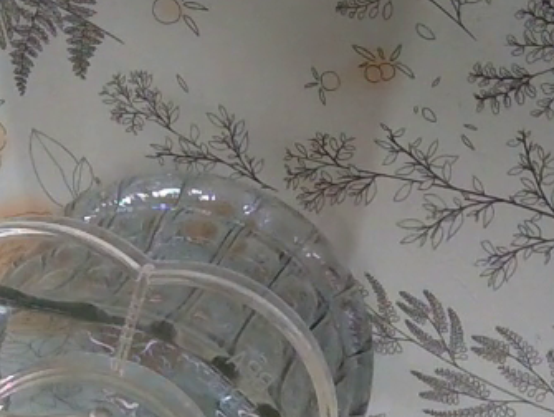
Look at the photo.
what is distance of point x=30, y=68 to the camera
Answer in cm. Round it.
20

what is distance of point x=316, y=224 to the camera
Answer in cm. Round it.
20

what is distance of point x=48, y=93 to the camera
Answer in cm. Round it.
20

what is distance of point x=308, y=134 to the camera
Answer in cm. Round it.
19

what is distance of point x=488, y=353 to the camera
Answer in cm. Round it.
20

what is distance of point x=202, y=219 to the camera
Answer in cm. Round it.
20

